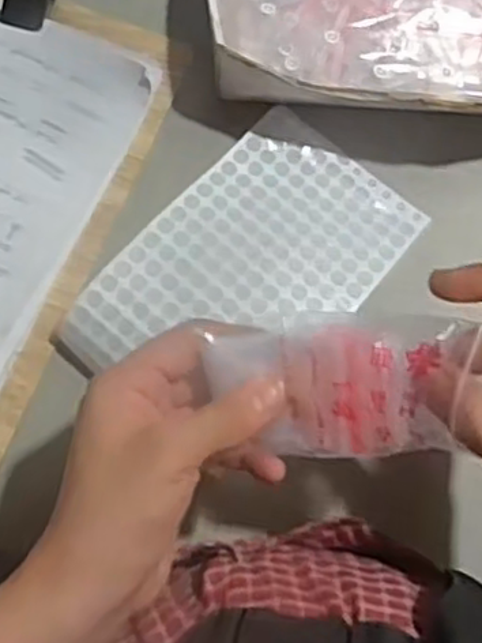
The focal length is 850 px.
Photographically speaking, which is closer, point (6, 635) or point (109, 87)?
point (6, 635)

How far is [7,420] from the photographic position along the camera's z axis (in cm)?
51.1

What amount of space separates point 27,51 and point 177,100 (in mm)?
101

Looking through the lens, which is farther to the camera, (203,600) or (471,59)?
(471,59)

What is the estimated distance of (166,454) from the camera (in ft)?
1.196

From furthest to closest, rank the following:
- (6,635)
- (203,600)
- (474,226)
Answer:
(474,226), (203,600), (6,635)

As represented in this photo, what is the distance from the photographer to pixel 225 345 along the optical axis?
39.7cm

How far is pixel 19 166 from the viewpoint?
52.7cm

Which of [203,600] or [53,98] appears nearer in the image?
[203,600]

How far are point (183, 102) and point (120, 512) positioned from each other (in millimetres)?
283

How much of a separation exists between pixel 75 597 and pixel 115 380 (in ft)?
0.283

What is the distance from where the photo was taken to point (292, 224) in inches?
20.15

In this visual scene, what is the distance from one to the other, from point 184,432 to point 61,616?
82mm

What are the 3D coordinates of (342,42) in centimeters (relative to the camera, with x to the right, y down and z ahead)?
(6.4, -17.6, 51.7)

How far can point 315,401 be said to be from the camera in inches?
15.38

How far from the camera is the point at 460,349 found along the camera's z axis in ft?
1.167

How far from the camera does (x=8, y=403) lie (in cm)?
51.1

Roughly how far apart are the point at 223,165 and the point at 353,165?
83 mm

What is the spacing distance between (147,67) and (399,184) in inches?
7.00

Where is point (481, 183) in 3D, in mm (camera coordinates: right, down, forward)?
(156, -89, 538)

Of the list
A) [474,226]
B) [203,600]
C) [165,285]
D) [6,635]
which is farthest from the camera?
[474,226]

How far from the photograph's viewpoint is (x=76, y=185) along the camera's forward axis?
0.523 m

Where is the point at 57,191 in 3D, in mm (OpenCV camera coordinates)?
(-112, -80, 523)
